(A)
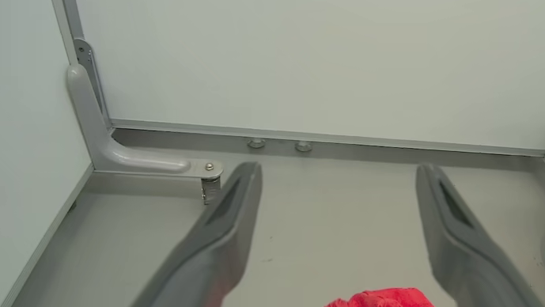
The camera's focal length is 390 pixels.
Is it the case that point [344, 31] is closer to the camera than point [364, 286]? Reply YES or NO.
NO.
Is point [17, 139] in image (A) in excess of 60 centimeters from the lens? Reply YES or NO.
NO.
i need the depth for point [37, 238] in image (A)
52 centimeters.
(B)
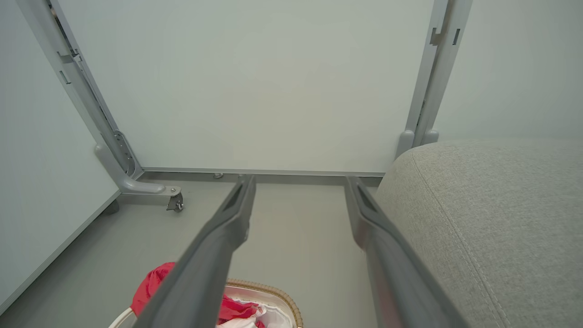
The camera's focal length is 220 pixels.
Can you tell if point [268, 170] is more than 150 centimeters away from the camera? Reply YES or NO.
NO.
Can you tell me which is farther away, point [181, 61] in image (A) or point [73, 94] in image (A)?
Point [181, 61] in image (A).
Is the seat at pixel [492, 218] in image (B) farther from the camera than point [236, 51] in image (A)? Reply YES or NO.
NO.
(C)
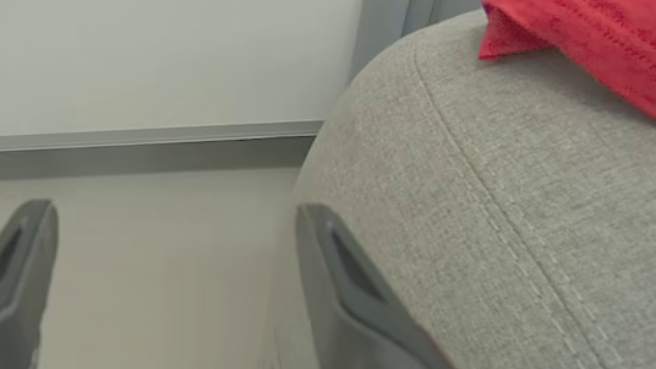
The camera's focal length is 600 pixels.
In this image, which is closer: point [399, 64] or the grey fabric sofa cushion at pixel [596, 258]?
The grey fabric sofa cushion at pixel [596, 258].
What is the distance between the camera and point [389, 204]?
26 centimeters.
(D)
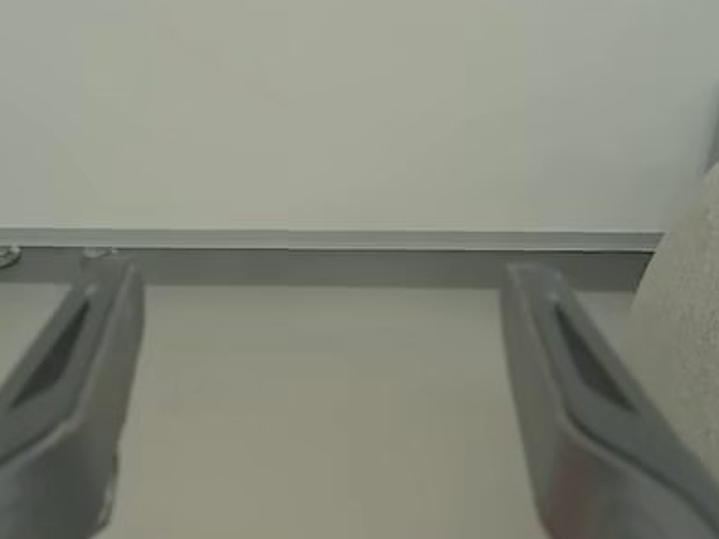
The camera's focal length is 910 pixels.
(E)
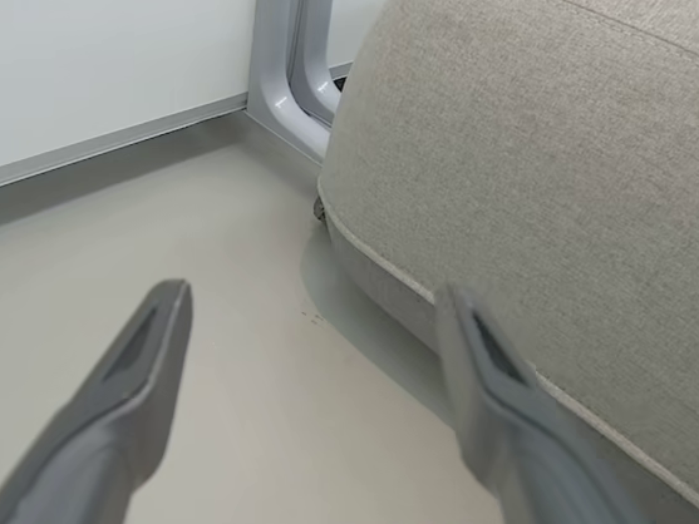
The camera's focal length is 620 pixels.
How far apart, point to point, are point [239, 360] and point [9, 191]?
27 centimeters.
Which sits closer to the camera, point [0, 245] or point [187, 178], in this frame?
Point [0, 245].
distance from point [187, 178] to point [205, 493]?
35 centimeters.
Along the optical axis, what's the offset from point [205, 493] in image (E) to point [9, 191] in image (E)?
16 centimeters.
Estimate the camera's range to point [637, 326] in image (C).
18 centimeters.
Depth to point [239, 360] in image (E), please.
45 centimeters.
